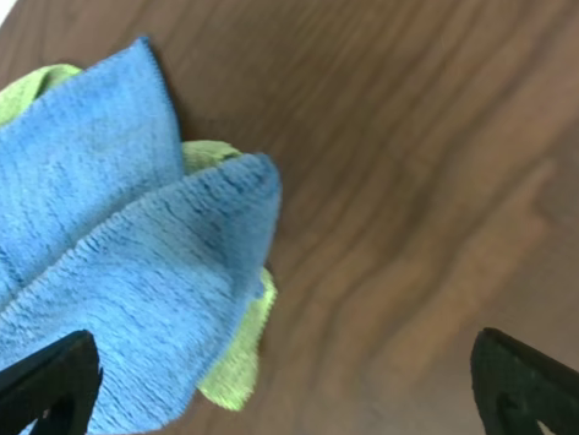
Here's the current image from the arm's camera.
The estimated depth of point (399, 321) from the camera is 0.168 m.
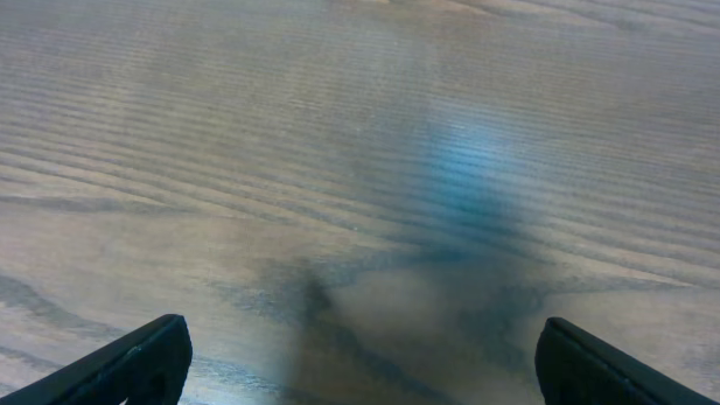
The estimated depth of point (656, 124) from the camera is 0.226 m.
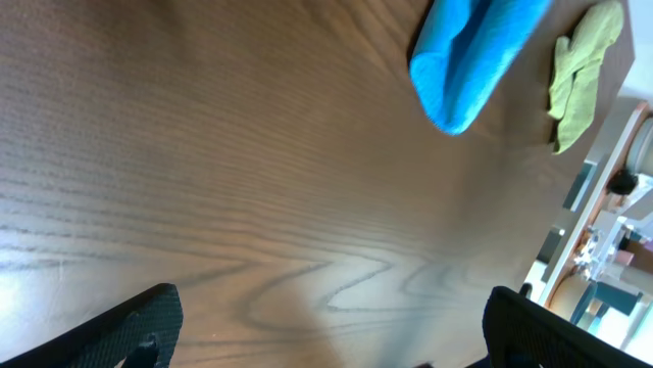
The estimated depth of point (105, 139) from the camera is 0.171 m.
